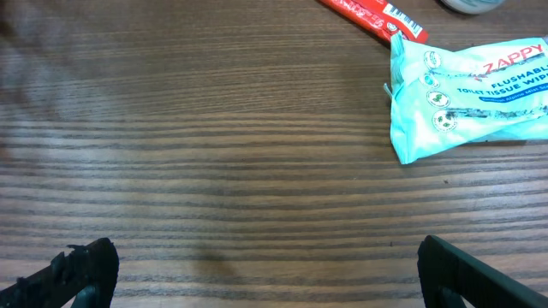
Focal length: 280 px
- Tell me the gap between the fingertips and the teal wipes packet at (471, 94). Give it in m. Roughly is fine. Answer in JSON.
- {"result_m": 0.16}
